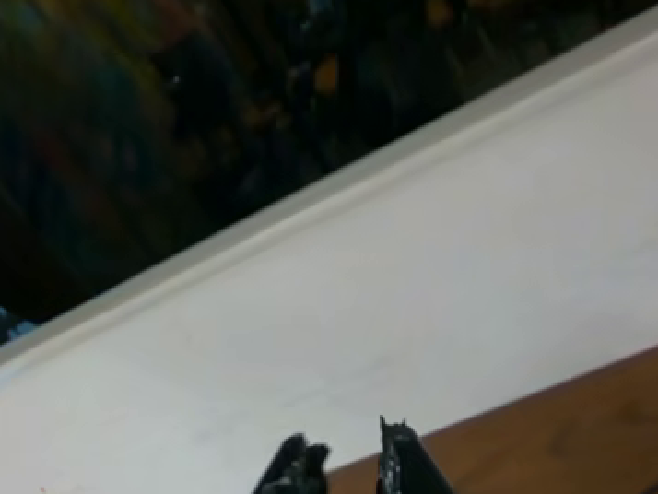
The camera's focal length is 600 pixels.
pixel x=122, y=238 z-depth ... 33.9 in.
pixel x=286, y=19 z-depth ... 28.5 in.
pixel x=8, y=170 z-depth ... 32.2 in.
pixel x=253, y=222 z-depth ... 26.6 in.
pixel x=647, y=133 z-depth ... 23.9 in.
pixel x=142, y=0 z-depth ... 28.1 in.
